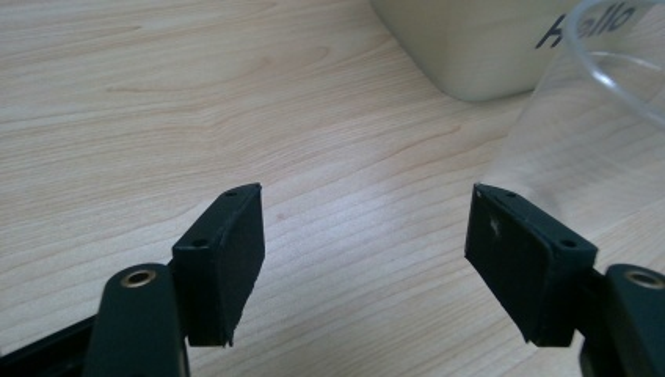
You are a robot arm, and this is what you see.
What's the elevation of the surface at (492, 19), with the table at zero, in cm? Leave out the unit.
5.5

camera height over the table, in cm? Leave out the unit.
15.2

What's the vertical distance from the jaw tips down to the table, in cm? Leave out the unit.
5.2

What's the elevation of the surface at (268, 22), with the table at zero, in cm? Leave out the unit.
0.0

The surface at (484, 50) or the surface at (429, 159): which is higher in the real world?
surface at (484, 50)

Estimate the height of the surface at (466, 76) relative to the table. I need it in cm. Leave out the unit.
1.8

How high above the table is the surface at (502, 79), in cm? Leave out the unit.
1.8

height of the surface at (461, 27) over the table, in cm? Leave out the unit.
4.4

